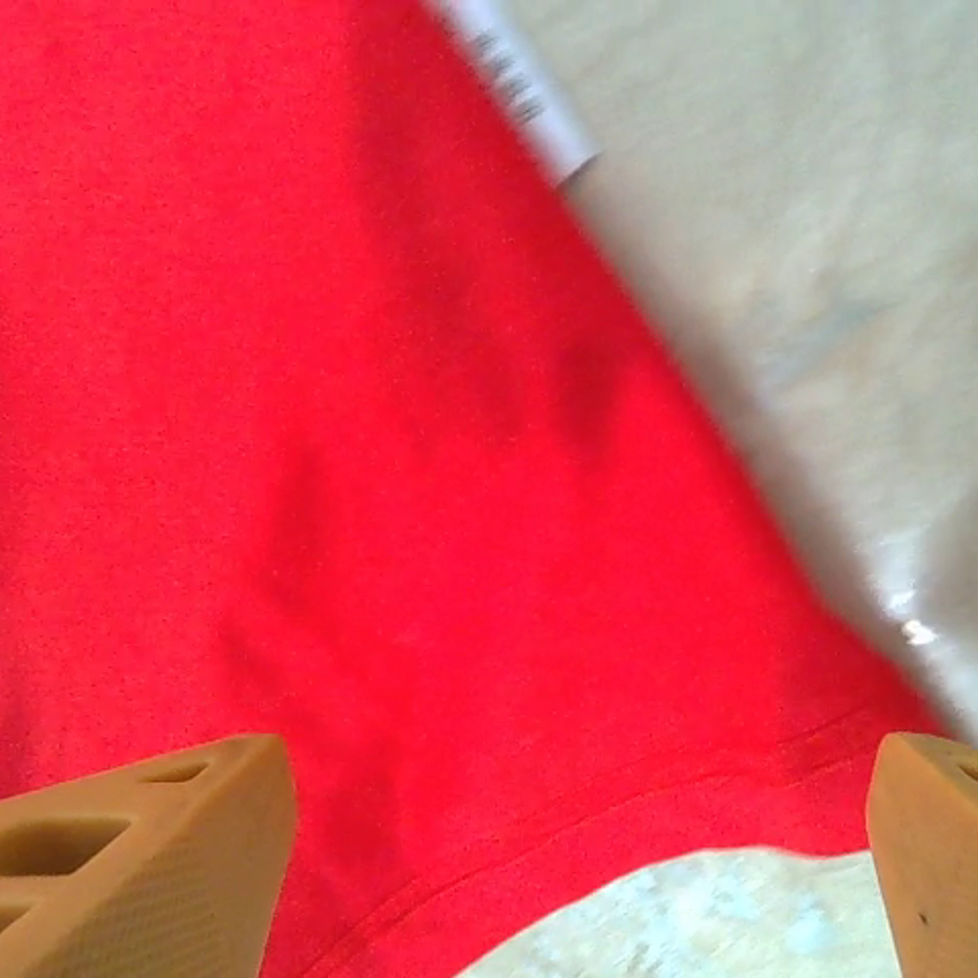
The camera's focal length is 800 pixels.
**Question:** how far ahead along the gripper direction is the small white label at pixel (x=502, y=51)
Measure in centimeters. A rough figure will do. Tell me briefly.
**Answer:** About 5 cm along the axis.

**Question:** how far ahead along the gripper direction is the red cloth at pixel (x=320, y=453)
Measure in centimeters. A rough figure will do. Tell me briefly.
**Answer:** About 6 cm along the axis.

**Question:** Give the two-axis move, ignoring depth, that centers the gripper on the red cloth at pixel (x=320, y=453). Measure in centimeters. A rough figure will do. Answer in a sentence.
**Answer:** That's 5 cm left and 1 cm up.

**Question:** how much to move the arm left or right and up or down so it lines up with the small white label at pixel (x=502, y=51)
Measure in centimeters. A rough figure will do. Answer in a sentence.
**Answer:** You'd go 1 cm left and 8 cm up.

